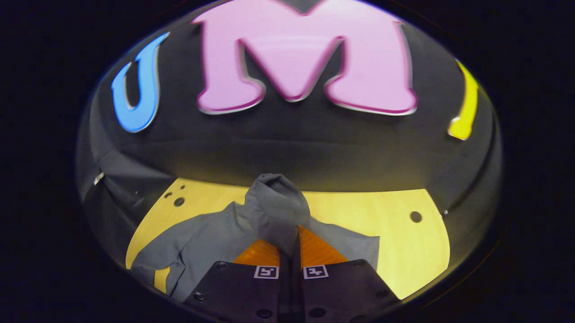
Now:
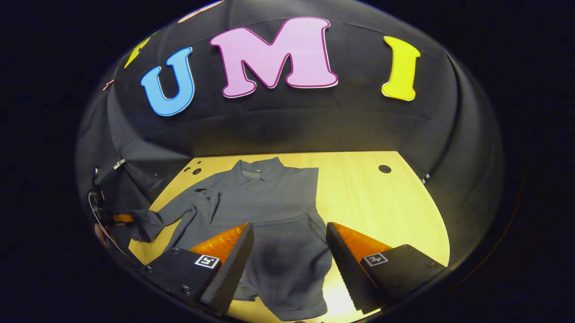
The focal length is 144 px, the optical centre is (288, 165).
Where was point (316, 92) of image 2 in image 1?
[375, 121]
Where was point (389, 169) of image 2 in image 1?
[420, 217]
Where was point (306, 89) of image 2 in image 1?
[360, 114]
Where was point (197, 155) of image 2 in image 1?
[181, 176]
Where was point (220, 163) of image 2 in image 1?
[208, 195]
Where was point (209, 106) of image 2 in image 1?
[182, 124]
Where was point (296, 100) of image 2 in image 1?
[338, 131]
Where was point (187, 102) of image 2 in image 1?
[151, 117]
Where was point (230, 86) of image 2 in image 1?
[212, 92]
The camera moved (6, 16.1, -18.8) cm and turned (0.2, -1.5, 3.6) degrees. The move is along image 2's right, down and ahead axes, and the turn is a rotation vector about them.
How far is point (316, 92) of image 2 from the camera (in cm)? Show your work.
Same point in image 1: (375, 121)
Lens distortion: too large to triangulate
Depth by eye ≈ 39.0 cm
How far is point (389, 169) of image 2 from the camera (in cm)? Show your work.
Same point in image 1: (420, 217)
Lens distortion: too large to triangulate
Depth by eye ≈ 46.1 cm
